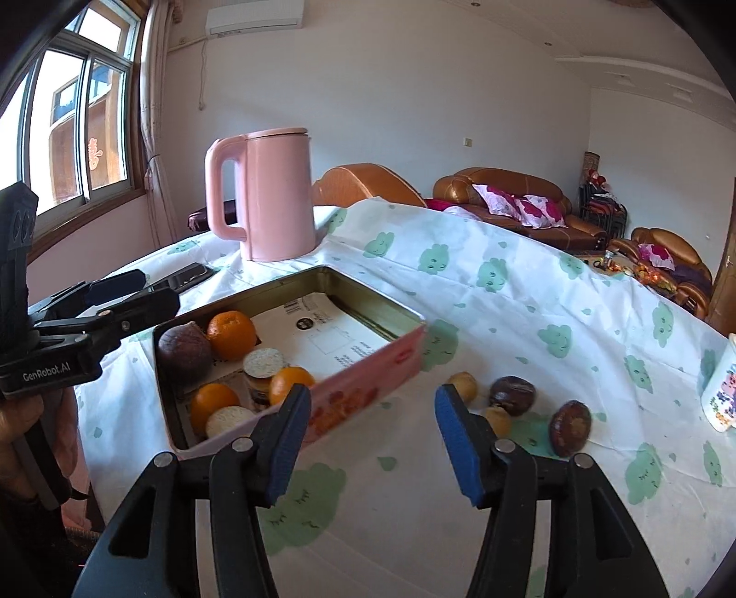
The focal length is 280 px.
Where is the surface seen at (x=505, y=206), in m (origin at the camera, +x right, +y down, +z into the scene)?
(1.157, -0.955, 2.119)

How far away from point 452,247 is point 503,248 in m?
0.08

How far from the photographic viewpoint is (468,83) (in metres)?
2.02

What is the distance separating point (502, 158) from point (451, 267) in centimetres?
310.7

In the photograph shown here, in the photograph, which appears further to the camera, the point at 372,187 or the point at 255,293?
the point at 372,187

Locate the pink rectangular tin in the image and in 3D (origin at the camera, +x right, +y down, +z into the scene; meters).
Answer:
[368, 382], at (-0.002, 0.044, 0.188)

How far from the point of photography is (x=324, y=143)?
203.5 centimetres

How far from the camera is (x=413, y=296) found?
0.34 m

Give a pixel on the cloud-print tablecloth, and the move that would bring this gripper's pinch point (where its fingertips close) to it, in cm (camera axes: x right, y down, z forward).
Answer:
(528, 294), offset (21.4, -6.7, 21.5)

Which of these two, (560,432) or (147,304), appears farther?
(560,432)

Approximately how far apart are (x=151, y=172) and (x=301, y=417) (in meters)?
2.21

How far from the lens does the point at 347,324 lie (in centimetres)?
28.7

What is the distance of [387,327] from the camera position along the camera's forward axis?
0.875 ft

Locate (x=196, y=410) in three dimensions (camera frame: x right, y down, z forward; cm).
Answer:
(-11.8, 6.2, 15.6)

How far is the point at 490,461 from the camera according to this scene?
0.225ft

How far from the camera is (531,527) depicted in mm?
41

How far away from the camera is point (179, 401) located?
7.39 inches

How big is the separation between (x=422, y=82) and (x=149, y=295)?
2903mm

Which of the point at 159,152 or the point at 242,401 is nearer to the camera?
the point at 242,401
